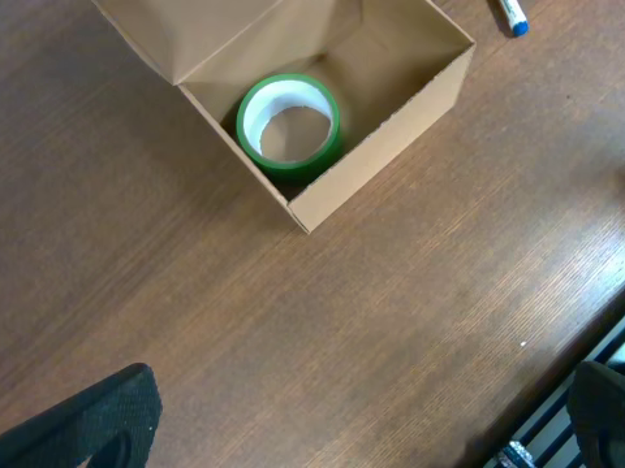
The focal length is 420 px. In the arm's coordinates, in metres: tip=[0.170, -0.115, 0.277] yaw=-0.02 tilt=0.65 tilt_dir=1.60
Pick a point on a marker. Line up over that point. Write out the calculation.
Marker: pixel (517, 20)
Going straight down, the gripper lands at: (379, 336)
Offset right in the picture ≈ 0.135 m
Offset up in the picture ≈ 0.307 m
Picture right, in the arm's axes = (cos(yaw), sin(yaw)) = (cos(-0.02), sin(-0.02)) = (1.000, -0.020)
Picture up, in the arm's axes = (-sin(yaw), cos(yaw)) = (0.020, 1.000)
Move = offset right × picture right + offset up × picture up = 0.135 × (1.000, -0.020) + 0.307 × (0.020, 1.000) = (0.141, 0.304) m
Goal = tip + move = (0.170, -0.115) + (0.141, 0.304) = (0.311, 0.189) m
Length of the move = √(0.141² + 0.304²) = 0.335 m
Lined up before the move (within 0.02 m)? 0.335 ≥ 0.02, so no
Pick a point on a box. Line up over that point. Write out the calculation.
Box: pixel (384, 50)
Going straight down, the gripper lands at: (379, 336)
Offset right in the picture ≈ 0.003 m
Offset up in the picture ≈ 0.284 m
Picture right, in the arm's axes = (cos(yaw), sin(yaw)) = (cos(-0.02), sin(-0.02)) = (1.000, -0.020)
Picture up, in the arm's axes = (-sin(yaw), cos(yaw)) = (0.020, 1.000)
Move = offset right × picture right + offset up × picture up = 0.003 × (1.000, -0.020) + 0.284 × (0.020, 1.000) = (0.009, 0.284) m
Goal = tip + move = (0.170, -0.115) + (0.009, 0.284) = (0.179, 0.169) m
Length of the move = √(0.009² + 0.284²) = 0.284 m
Lined up before the move (within 0.02 m)? 0.284 ≥ 0.02, so no
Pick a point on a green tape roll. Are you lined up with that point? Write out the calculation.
Green tape roll: pixel (285, 91)
Going straight down, the gripper lands at: (379, 336)
Offset right in the picture ≈ -0.087 m
Offset up in the picture ≈ 0.219 m
Picture right, in the arm's axes = (cos(yaw), sin(yaw)) = (cos(-0.02), sin(-0.02)) = (1.000, -0.020)
Picture up, in the arm's axes = (-sin(yaw), cos(yaw)) = (0.020, 1.000)
Move = offset right × picture right + offset up × picture up = -0.087 × (1.000, -0.020) + 0.219 × (0.020, 1.000) = (-0.083, 0.221) m
Goal = tip + move = (0.170, -0.115) + (-0.083, 0.221) = (0.087, 0.106) m
Length of the move = √((-0.083)² + 0.221²) = 0.236 m
Lined up (within 0.02 m)? 0.236 ≥ 0.02, so no
